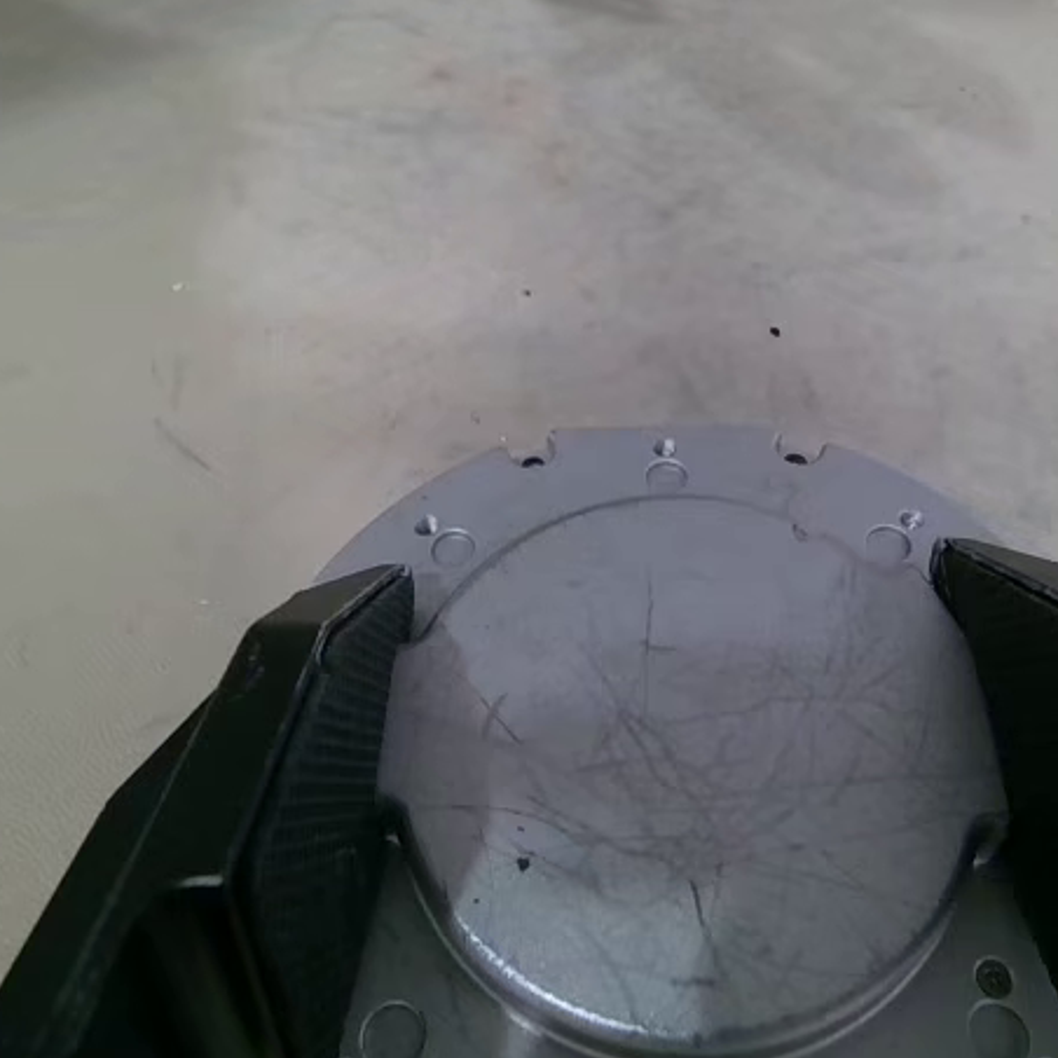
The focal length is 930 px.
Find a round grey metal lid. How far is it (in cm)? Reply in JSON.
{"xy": [686, 771], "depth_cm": 8.7}
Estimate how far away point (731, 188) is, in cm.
18.4
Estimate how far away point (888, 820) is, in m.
0.08
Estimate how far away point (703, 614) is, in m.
0.10
